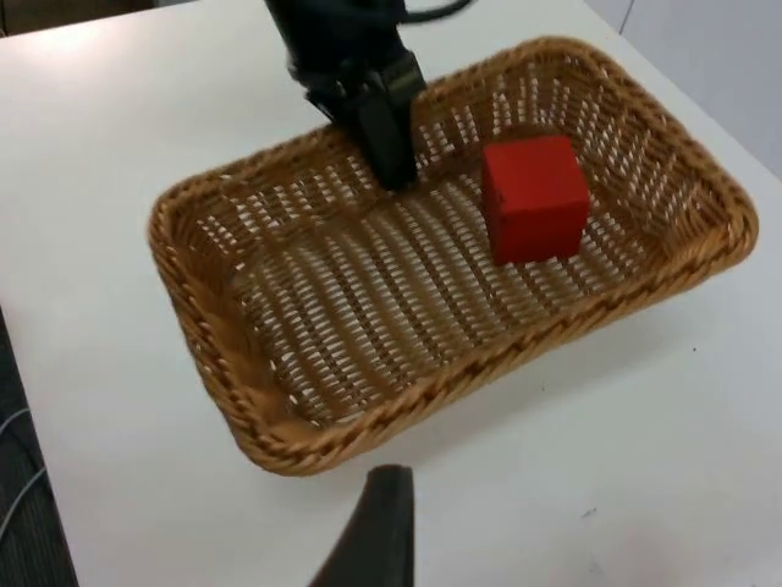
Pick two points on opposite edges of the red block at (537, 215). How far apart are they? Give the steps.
Physical size: about 8.4 cm
Edges: (531, 139), (541, 260)
Size in the image = sqrt((541 - 531)^2 + (260 - 139)^2) = 121 px
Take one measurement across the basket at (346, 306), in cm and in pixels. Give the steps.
Physical size: about 34.6 cm
Edges: (193, 355), (676, 121)
Size in the image = sqrt((676 - 193)^2 + (355 - 121)^2) = 537 px
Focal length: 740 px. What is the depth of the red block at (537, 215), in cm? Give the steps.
Distance from the camera = focal length * physical size / size in the image = 740 * 8.4 / 121 = 51.4 cm
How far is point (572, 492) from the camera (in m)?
0.515
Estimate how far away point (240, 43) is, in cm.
77.3
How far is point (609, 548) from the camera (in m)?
0.494
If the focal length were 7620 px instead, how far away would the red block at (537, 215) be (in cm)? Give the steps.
Distance from the camera = focal length * physical size / size in the image = 7620 * 8.4 / 121 = 529.0 cm
